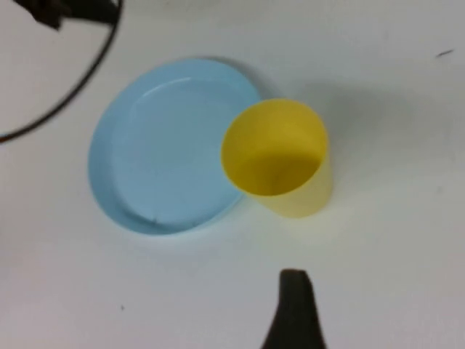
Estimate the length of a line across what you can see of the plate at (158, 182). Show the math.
Physical size ≈ 19.6 cm
Edges: (152, 233), (188, 59)
Apparent size = √((188 − 152)² + (233 − 59)²) = 178 px
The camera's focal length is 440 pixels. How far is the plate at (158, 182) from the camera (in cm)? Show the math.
Depth = focal length × physical size / apparent size = 440 × 19.6 / 178 = 48.4 cm
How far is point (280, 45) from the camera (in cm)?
46.3
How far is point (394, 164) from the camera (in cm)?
38.0
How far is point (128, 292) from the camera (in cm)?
42.6
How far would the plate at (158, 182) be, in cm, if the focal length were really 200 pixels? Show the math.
Depth = focal length × physical size / apparent size = 200 × 19.6 / 178 = 22.0 cm
